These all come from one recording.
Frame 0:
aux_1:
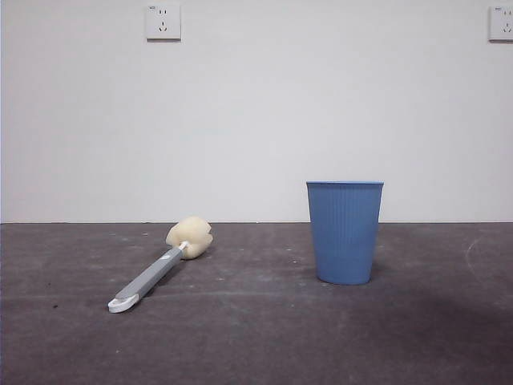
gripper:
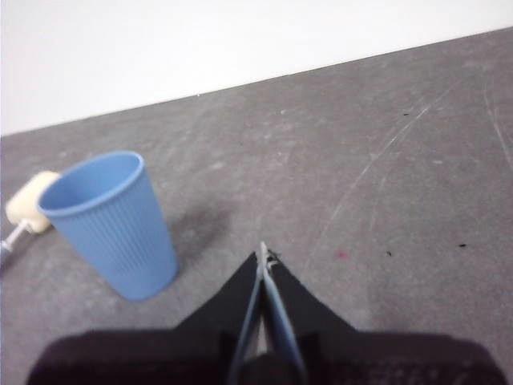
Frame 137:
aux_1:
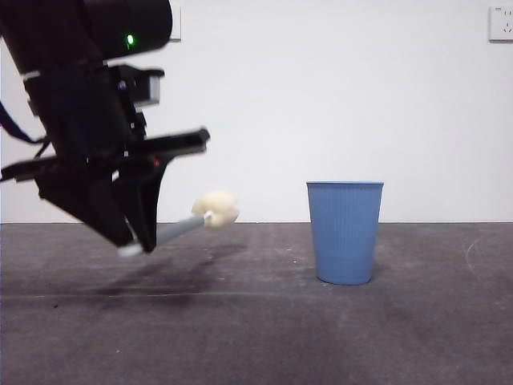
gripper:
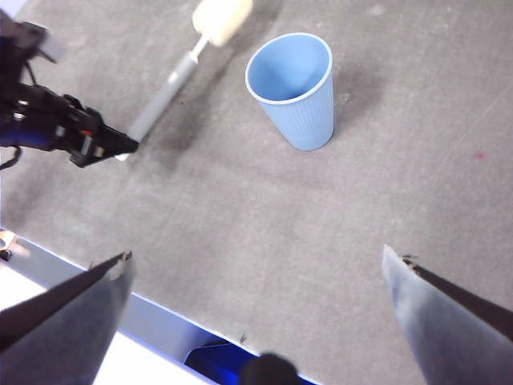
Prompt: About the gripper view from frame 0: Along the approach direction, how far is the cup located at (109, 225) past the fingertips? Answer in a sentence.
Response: In the gripper's forward direction, the gap from the tips to the cup located at (109, 225) measures 11.7 cm.

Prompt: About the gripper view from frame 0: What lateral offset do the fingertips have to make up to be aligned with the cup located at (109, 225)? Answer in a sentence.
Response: The left-right offset of the cup located at (109, 225) with respect to the end effector is 10.9 cm to the left.

